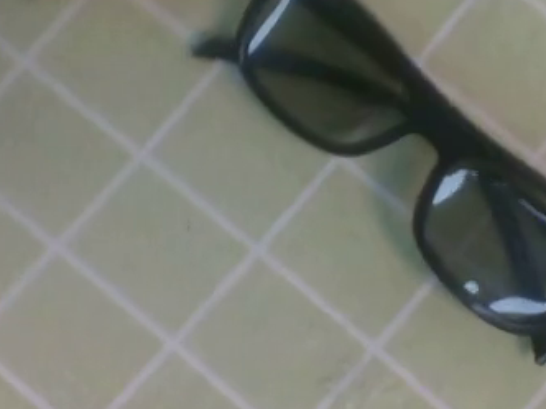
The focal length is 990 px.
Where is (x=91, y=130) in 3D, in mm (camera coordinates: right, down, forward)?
(-58, -24, 321)

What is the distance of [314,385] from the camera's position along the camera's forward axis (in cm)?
31.7

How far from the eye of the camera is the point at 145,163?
320mm

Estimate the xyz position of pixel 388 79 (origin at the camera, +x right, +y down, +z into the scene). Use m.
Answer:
(0.037, -0.040, 0.320)

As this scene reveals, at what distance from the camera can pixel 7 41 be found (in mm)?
324

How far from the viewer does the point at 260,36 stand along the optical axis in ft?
1.06

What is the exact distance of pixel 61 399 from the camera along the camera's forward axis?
0.31m

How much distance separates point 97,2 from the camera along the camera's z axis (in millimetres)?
325

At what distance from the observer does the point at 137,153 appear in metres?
0.32

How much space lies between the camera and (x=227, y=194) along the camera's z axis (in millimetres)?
319

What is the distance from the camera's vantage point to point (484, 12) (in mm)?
327

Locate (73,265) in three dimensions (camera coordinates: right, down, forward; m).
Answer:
(-0.064, 0.019, 0.319)

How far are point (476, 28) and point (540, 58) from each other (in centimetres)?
2.3

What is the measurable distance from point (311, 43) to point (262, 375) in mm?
108

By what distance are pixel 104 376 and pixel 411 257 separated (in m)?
0.10

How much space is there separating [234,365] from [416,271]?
66 millimetres

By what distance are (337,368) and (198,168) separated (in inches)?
3.08

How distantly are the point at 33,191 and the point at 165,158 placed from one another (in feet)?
0.14
